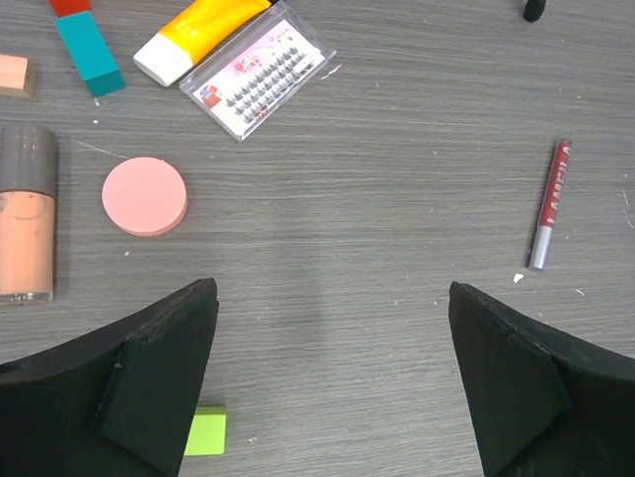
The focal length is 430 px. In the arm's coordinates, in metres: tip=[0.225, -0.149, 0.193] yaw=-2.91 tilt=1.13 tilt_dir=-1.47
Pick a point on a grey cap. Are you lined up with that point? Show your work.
Grey cap: at (27, 159)
Spot straight below the gripper: (272, 322)
Gap right in the image ≈ -0.165 m
Gap up in the image ≈ 0.098 m
Image right, in the arm's axes = (cos(yaw), sin(yaw)) = (cos(-2.91), sin(-2.91)) = (-0.973, -0.230)
Image up, in the arm's axes = (-sin(yaw), cos(yaw)) = (0.230, -0.973)
Move = gap right × image right + gap up × image up = -0.165 × (-0.973, -0.230) + 0.098 × (0.230, -0.973) = (0.183, -0.057) m
Goal = tip + move = (0.225, -0.149) + (0.183, -0.057) = (0.408, -0.206) m
Length of the move = √(0.183² + (-0.057)²) = 0.192 m
Lined up (within 0.02 m)? 0.192 ≥ 0.02, so no
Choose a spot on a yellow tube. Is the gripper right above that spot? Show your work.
Yellow tube: at (201, 25)
Spot straight below the gripper: (272, 322)
Gap right in the image ≈ -0.066 m
Gap up in the image ≈ 0.221 m
Image right, in the arm's axes = (cos(yaw), sin(yaw)) = (cos(-2.91), sin(-2.91)) = (-0.973, -0.230)
Image up, in the arm's axes = (-sin(yaw), cos(yaw)) = (0.230, -0.973)
Move = gap right × image right + gap up × image up = -0.066 × (-0.973, -0.230) + 0.221 × (0.230, -0.973) = (0.115, -0.200) m
Goal = tip + move = (0.225, -0.149) + (0.115, -0.200) = (0.340, -0.349) m
Length of the move = √(0.115² + (-0.200)²) = 0.231 m
Lined up (within 0.02 m)? 0.231 ≥ 0.02, so no
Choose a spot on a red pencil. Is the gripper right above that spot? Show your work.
Red pencil: at (550, 204)
Spot straight below the gripper: (272, 322)
Gap right in the image ≈ 0.242 m
Gap up in the image ≈ 0.106 m
Image right, in the arm's axes = (cos(yaw), sin(yaw)) = (cos(-2.91), sin(-2.91)) = (-0.973, -0.230)
Image up, in the arm's axes = (-sin(yaw), cos(yaw)) = (0.230, -0.973)
Move = gap right × image right + gap up × image up = 0.242 × (-0.973, -0.230) + 0.106 × (0.230, -0.973) = (-0.211, -0.159) m
Goal = tip + move = (0.225, -0.149) + (-0.211, -0.159) = (0.014, -0.308) m
Length of the move = √((-0.211)² + (-0.159)²) = 0.264 m
Lined up (within 0.02 m)? 0.264 ≥ 0.02, so no
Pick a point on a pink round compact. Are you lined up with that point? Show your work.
Pink round compact: at (145, 196)
Spot straight below the gripper: (272, 322)
Gap right in the image ≈ -0.093 m
Gap up in the image ≈ 0.084 m
Image right, in the arm's axes = (cos(yaw), sin(yaw)) = (cos(-2.91), sin(-2.91)) = (-0.973, -0.230)
Image up, in the arm's axes = (-sin(yaw), cos(yaw)) = (0.230, -0.973)
Move = gap right × image right + gap up × image up = -0.093 × (-0.973, -0.230) + 0.084 × (0.230, -0.973) = (0.110, -0.060) m
Goal = tip + move = (0.225, -0.149) + (0.110, -0.060) = (0.335, -0.209) m
Length of the move = √(0.110² + (-0.060)²) = 0.125 m
Lined up (within 0.02 m)? 0.125 ≥ 0.02, so no
